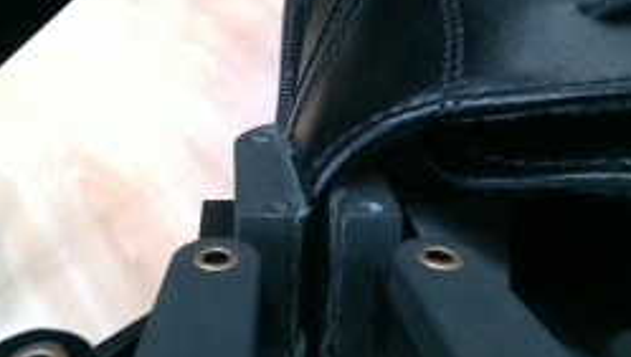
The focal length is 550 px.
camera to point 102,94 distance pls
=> It's 42.4 centimetres away.
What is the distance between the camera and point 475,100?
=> About 8.2 centimetres.
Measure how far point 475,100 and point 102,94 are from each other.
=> Just about 39.8 centimetres.
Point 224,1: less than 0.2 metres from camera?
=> nope
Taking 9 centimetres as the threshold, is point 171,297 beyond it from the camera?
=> nope
